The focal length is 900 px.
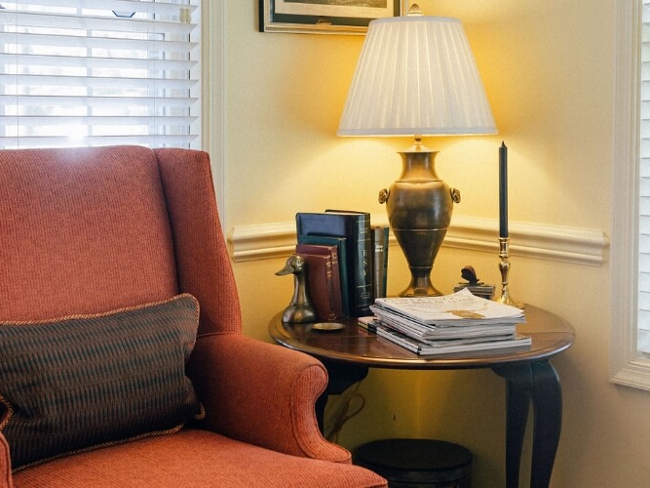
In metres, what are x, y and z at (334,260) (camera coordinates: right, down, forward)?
(0.02, 0.04, 2.16)

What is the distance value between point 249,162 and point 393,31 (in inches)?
20.2

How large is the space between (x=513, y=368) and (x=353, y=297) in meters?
0.45

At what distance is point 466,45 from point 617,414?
0.98 metres

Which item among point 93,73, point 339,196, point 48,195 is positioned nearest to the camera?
point 48,195

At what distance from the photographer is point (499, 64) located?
2.42 meters

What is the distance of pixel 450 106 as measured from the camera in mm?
2164

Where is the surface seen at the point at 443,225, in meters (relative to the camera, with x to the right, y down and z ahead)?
(0.30, -0.05, 2.27)

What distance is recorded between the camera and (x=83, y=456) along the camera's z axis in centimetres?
161

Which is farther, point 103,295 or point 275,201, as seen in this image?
point 275,201

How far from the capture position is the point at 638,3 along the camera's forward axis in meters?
2.01

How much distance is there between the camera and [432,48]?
2182 mm

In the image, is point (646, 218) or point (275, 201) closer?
point (646, 218)

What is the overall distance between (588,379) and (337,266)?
684 millimetres

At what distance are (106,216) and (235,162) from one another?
0.56 metres

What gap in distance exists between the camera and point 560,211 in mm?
2260

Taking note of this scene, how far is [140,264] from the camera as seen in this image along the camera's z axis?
191 cm

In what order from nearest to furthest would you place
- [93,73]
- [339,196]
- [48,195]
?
1. [48,195]
2. [93,73]
3. [339,196]

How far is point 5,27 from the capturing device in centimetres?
204

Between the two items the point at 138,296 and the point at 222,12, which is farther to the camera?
the point at 222,12

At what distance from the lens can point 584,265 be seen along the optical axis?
220 cm

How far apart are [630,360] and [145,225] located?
1.16m

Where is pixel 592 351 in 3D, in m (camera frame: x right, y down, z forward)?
(0.66, 0.27, 2.20)
